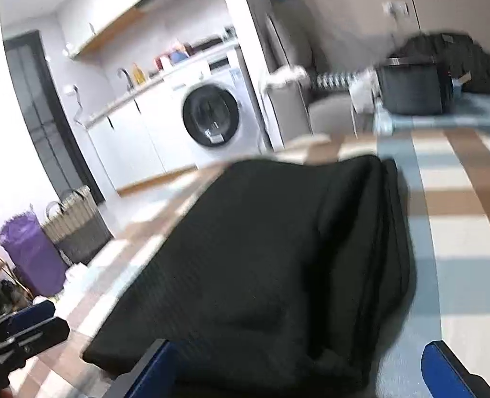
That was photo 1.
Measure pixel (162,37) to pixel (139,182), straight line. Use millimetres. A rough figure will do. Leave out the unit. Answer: 1473
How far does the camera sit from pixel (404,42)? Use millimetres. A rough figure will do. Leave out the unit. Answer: 1930
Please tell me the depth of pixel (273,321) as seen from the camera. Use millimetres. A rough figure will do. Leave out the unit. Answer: 192
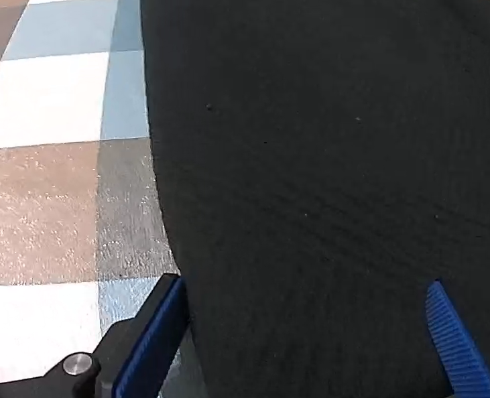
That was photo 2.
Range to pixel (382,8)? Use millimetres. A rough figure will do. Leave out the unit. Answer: 283
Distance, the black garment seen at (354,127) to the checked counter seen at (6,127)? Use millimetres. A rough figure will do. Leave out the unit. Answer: 181
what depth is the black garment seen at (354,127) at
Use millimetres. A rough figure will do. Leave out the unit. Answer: 204
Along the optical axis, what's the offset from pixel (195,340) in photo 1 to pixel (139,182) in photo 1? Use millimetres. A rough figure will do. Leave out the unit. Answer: 2671
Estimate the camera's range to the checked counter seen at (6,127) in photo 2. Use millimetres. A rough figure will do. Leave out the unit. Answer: 184
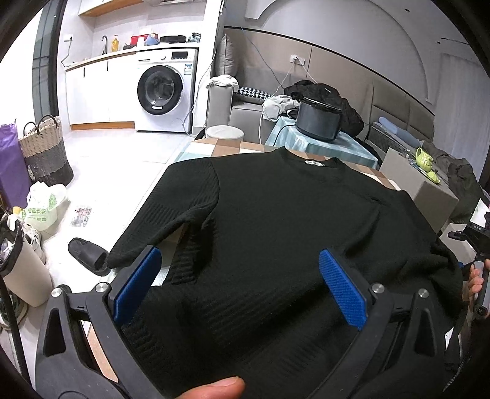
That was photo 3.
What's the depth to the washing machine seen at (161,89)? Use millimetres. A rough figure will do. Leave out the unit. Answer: 1630
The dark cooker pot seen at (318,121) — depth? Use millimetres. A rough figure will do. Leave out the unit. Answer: 1059
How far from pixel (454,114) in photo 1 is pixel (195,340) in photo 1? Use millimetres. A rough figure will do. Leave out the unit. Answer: 1297
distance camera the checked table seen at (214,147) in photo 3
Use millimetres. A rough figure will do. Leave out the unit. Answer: 597
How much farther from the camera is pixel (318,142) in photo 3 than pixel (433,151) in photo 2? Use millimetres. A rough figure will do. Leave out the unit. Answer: 895
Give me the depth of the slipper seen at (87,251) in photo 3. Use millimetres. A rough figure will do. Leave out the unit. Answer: 666
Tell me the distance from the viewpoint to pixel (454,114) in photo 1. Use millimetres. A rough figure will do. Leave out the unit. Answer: 989
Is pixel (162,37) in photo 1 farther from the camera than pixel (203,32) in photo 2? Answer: Yes
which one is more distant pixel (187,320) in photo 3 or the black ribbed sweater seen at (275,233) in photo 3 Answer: black ribbed sweater seen at (275,233) in photo 3
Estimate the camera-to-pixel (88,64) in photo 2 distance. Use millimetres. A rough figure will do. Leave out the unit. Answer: 218
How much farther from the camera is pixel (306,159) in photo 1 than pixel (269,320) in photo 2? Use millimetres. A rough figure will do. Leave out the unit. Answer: 394
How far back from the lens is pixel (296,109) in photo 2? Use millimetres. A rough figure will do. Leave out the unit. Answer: 203
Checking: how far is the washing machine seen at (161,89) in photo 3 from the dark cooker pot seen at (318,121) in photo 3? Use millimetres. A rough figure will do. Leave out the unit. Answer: 1549
